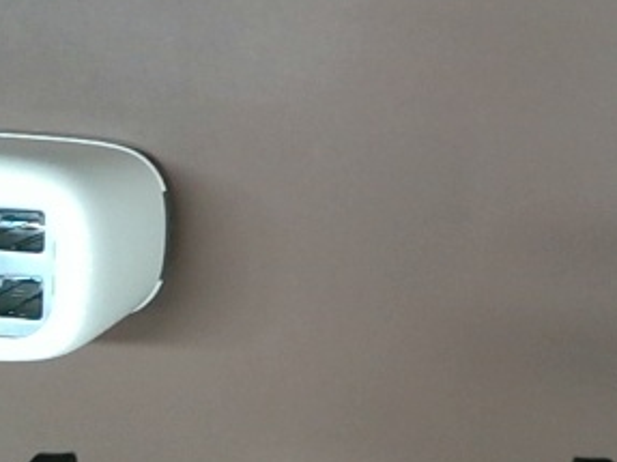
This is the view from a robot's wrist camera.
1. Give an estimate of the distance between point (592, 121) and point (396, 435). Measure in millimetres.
293 millimetres
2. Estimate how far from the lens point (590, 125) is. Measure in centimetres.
62.4 centimetres
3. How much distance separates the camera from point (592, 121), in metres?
0.623 metres
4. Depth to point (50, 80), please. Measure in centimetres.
66.6 centimetres
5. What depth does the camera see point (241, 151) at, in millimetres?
656 millimetres
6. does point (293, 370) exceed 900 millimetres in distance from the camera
no
